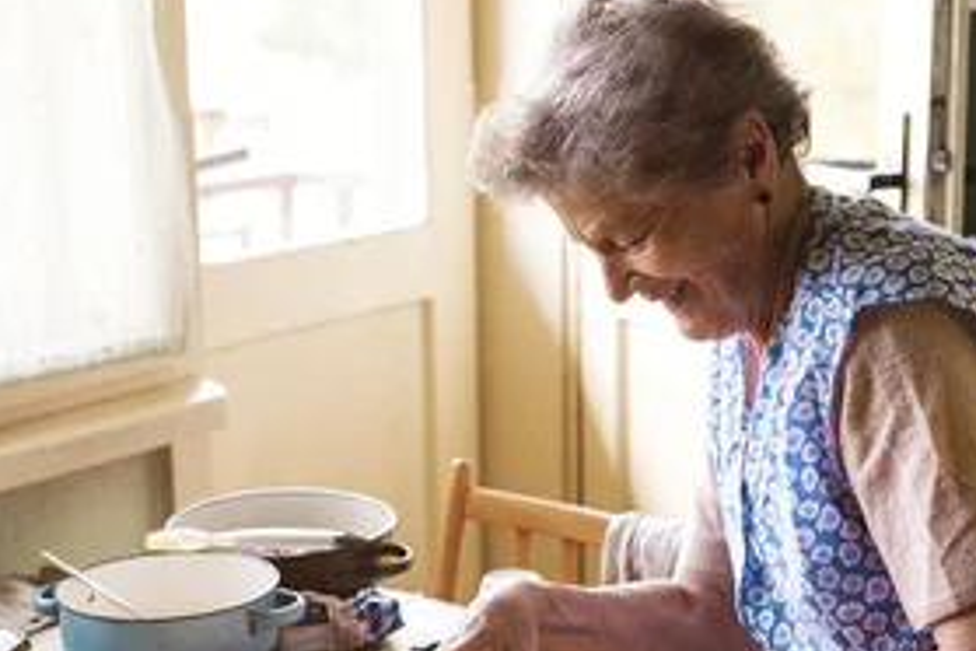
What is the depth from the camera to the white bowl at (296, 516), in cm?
209.0
